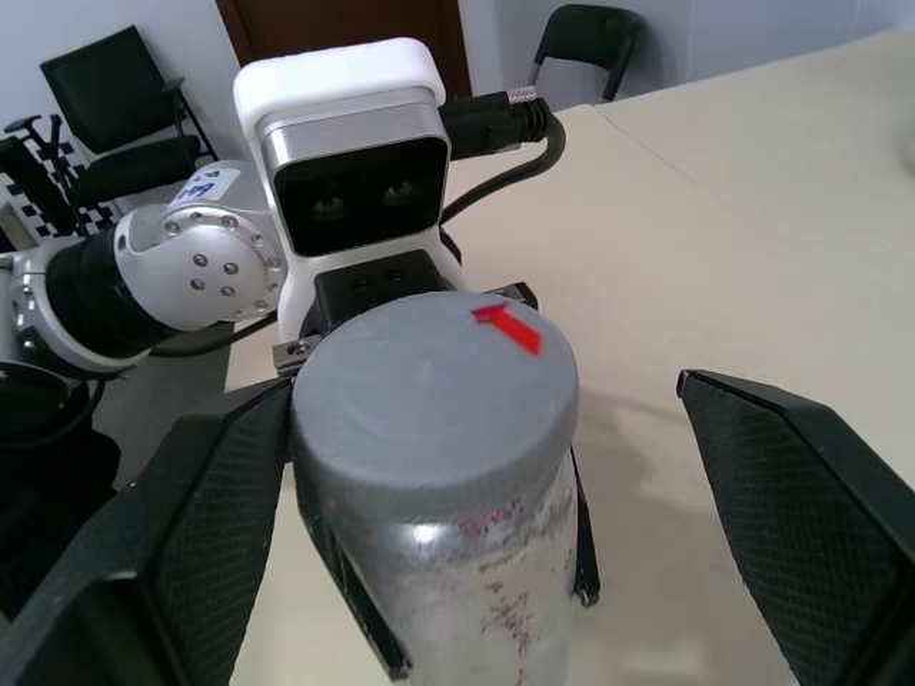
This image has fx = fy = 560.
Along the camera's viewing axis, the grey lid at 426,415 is 0.087 m out.
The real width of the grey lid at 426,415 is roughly 0.046 m.
